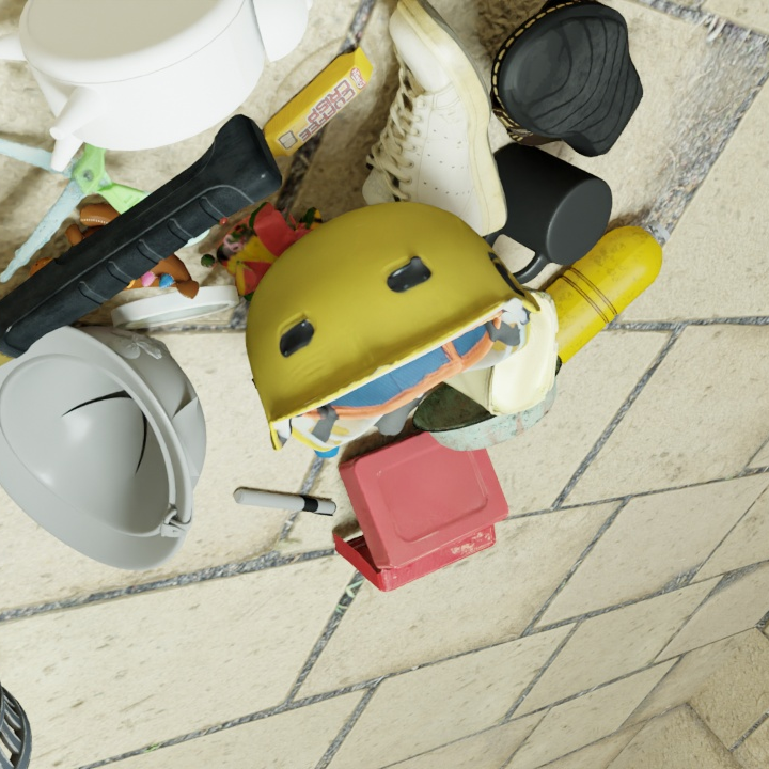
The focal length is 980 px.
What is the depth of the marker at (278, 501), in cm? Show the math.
Opposite edges: (232, 494), (336, 508)
True span across the view ~ 10.9 cm
Span in pixels = sqrt((336 - 232)**2 + (508 - 494)**2) = 105 px
Depth = focal length * true span / span in pixels = 980 * 10.9 / 105 = 101.7 cm
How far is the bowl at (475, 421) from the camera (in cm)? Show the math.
Opposite edges: (412, 419), (555, 398)
True span across the view ~ 14.2 cm
Span in pixels = sqrt((555 - 412)**2 + (419 - 398)**2) = 145 px
Depth = focal length * true span / span in pixels = 980 * 14.2 / 145 = 96.0 cm
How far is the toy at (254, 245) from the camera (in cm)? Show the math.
Opposite edges: (317, 209), (237, 292)
True span across the view ~ 8.8 cm
Span in pixels = sqrt((317 - 237)**2 + (292 - 209)**2) = 115 px
Depth = focal length * true span / span in pixels = 980 * 8.8 / 115 = 75.0 cm
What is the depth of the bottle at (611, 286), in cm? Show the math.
Opposite edges: (557, 342), (661, 246)
True span across the view ~ 14.5 cm
Span in pixels = sqrt((661 - 557)**2 + (342 - 246)**2) = 142 px
Depth = focal length * true span / span in pixels = 980 * 14.5 / 142 = 100.1 cm
